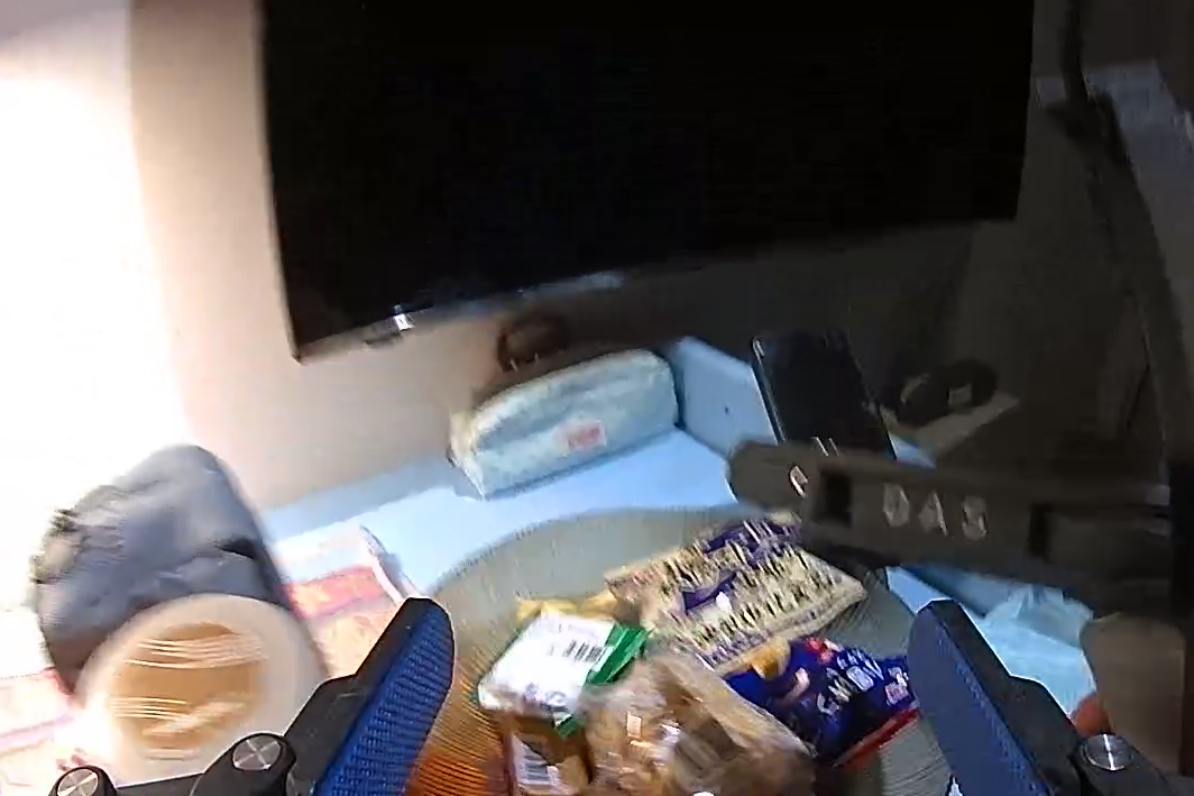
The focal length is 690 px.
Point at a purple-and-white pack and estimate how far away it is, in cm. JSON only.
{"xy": [746, 587], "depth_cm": 33.6}
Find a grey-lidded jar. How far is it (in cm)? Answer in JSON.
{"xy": [185, 666], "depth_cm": 12.4}
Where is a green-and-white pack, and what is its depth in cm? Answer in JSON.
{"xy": [561, 660], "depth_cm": 31.1}
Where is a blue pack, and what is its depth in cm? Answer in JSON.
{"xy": [836, 700], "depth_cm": 27.0}
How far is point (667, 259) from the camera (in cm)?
54.0
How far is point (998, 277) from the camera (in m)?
1.05
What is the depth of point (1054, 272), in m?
1.15
